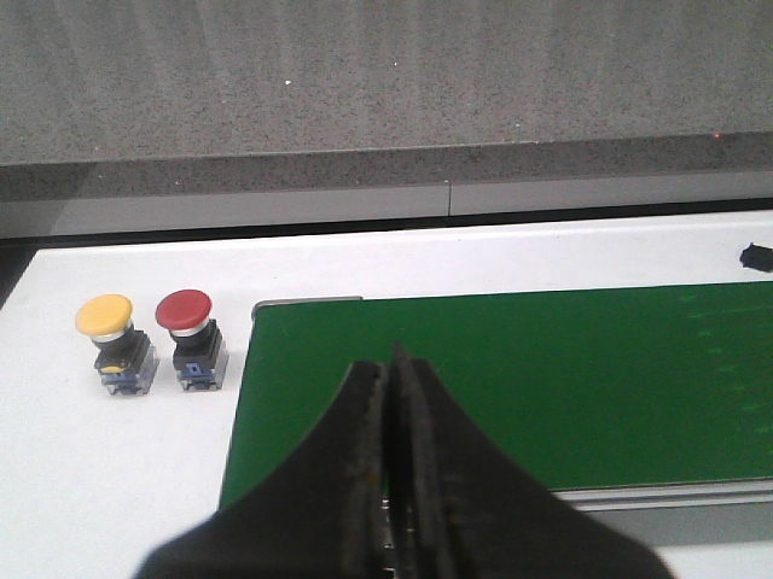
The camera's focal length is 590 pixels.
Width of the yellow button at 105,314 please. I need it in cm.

Roughly 3.6 centimeters

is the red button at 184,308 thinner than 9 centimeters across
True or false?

True

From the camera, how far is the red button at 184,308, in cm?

Roughly 41.9 centimeters

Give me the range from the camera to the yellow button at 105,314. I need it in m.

Roughly 0.417 meters

